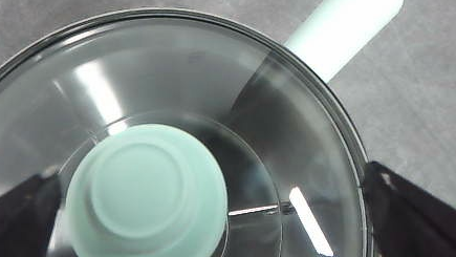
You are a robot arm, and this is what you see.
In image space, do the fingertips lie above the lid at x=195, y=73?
No.

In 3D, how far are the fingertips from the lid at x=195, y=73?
The fingertips are 74 mm from the lid at x=195, y=73.

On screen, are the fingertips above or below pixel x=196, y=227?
The fingertips appear above pixel x=196, y=227 in the photo.

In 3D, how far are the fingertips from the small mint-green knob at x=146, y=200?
The fingertips are 21 mm from the small mint-green knob at x=146, y=200.

